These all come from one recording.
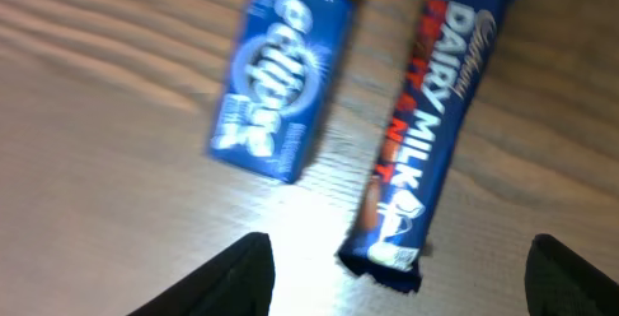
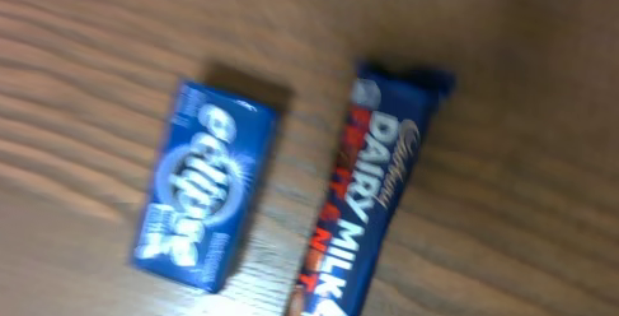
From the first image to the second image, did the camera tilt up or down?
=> up
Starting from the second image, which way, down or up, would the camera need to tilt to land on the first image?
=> down
